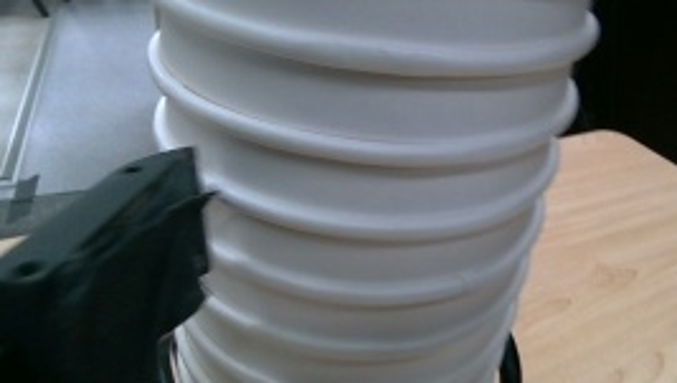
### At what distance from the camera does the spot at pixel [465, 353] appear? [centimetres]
11.7 centimetres.

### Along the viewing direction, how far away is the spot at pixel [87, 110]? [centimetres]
206.0 centimetres or so.

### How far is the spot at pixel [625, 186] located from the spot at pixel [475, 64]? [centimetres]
46.7 centimetres or so.

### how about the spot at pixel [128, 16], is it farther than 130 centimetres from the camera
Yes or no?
yes

